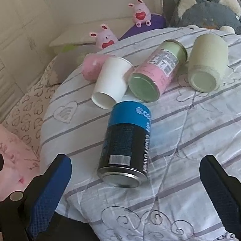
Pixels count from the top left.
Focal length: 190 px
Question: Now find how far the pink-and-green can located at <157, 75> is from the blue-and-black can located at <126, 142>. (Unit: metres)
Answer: 0.145 metres

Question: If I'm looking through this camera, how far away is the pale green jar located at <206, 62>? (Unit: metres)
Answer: 0.305 metres

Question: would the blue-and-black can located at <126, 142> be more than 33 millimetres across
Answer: Yes

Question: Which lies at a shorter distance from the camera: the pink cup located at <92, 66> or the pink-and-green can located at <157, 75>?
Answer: The pink-and-green can

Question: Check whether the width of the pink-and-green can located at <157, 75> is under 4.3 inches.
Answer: Yes

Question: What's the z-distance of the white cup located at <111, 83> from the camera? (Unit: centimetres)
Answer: 34.6 centimetres

